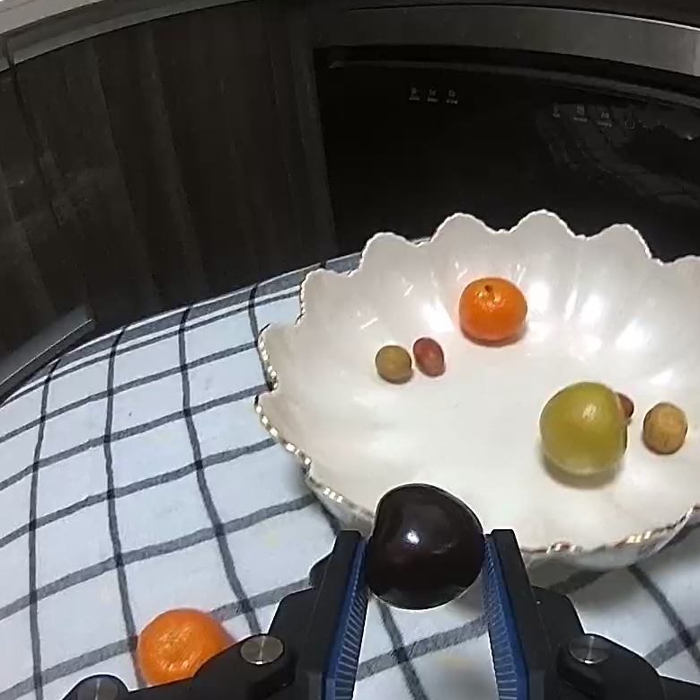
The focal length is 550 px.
Taking the checked cloth at (123, 491) as reference, the tangerine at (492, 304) appears on the right side in the photo.
The vertical direction in the picture that takes the tangerine to the checked cloth at (123, 491) is down.
